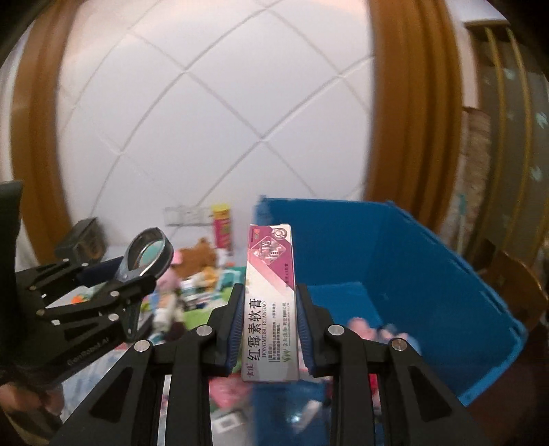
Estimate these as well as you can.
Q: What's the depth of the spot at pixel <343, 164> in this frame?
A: 31.6 in.
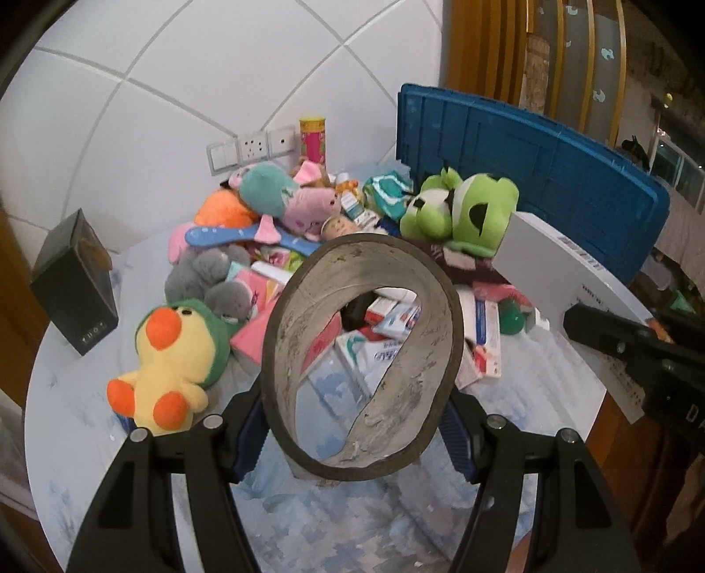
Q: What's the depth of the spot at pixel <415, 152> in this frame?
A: 20.8 in.
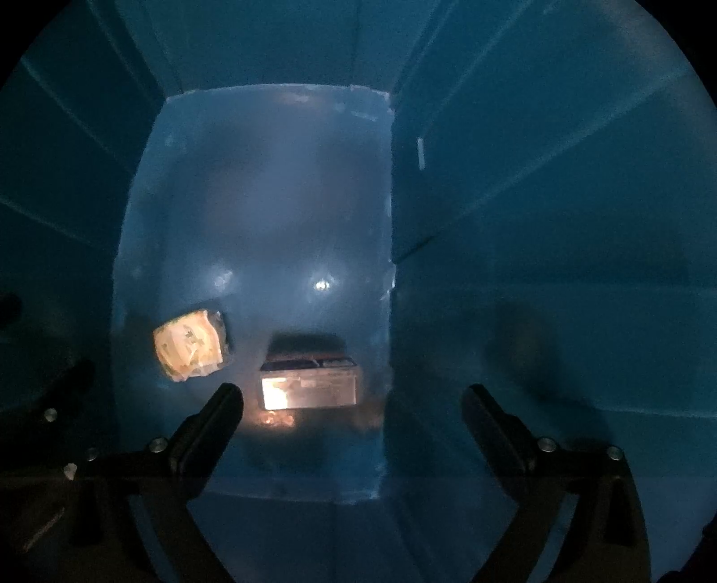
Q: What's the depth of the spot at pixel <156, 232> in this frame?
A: 9.8 in.
